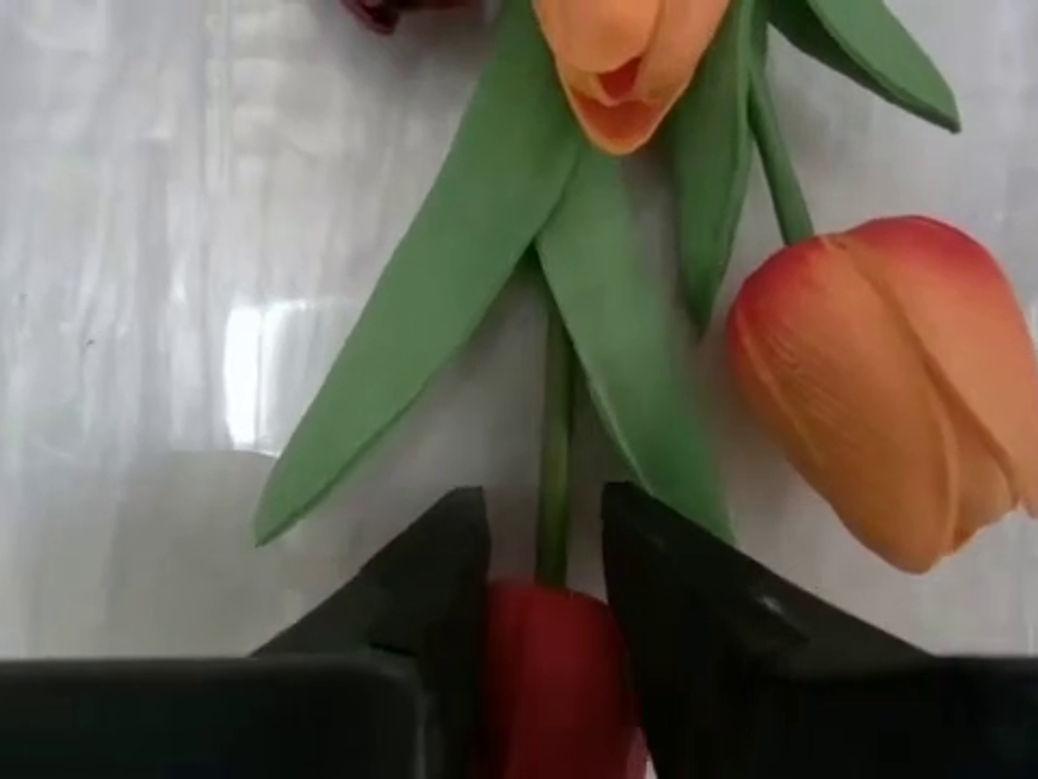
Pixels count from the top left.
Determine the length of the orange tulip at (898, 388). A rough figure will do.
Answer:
4 cm
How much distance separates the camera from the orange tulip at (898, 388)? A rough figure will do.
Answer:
9 cm
